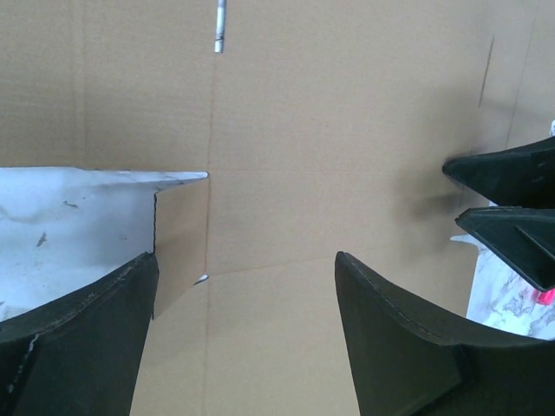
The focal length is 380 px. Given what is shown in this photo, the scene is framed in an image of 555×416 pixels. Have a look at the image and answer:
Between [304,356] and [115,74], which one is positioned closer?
[115,74]

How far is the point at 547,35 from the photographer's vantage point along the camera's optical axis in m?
0.383

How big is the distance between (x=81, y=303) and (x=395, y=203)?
253 millimetres

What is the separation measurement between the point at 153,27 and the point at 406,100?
0.187 metres

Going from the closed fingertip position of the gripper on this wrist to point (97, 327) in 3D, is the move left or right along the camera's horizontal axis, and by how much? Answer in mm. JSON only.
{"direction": "left", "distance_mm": 32}

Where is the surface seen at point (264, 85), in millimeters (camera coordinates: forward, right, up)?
(207, -7, 67)

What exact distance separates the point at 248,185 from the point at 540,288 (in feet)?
0.730

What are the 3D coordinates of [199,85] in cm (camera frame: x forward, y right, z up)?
(18.5, -3.9, 6.1)

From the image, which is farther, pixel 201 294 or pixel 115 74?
pixel 201 294

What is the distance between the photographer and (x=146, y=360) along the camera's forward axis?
0.655ft

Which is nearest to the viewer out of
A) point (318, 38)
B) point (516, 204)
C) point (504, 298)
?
point (318, 38)

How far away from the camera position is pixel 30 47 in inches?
5.59

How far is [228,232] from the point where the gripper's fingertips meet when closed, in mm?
67

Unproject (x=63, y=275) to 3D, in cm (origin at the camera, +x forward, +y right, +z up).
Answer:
(16.7, -9.8, -3.1)

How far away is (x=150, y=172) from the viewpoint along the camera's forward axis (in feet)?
0.590

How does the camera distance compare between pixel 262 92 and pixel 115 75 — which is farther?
pixel 262 92

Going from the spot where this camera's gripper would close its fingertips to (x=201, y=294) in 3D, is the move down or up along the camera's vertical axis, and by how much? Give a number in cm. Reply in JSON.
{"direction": "down", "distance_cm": 2.9}

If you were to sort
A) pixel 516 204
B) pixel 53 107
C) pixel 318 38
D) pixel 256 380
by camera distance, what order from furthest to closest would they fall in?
pixel 516 204
pixel 256 380
pixel 318 38
pixel 53 107

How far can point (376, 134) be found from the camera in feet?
0.880

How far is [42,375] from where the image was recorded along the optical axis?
6.8 centimetres

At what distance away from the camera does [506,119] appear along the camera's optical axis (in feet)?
1.220

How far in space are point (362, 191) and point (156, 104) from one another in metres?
0.157

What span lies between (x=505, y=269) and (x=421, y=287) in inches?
6.80

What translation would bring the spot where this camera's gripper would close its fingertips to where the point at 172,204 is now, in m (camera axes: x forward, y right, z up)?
(0.037, -0.040, 0.022)

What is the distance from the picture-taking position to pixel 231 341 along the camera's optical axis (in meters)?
0.232

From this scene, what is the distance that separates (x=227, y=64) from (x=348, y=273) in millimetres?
125

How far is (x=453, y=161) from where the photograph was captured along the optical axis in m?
0.320
